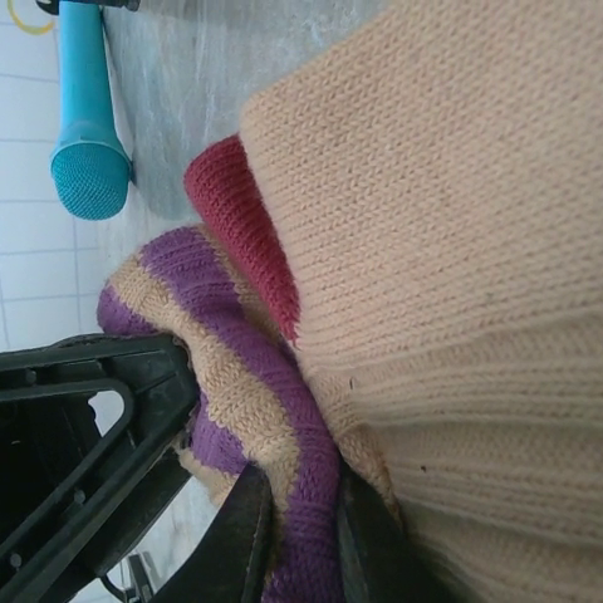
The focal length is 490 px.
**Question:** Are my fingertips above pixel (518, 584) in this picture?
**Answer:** Yes.

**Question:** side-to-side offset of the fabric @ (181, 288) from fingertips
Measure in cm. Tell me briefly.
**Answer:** About 2.6 cm left, I think.

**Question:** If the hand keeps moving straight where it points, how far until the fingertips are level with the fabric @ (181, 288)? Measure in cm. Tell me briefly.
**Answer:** 2.3 cm or so.

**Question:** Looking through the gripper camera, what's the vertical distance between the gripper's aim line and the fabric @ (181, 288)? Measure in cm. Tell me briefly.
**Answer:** A correction of 3.1 cm up.

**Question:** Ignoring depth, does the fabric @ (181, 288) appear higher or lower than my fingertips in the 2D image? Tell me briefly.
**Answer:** The fabric @ (181, 288) is higher in the 2D image.

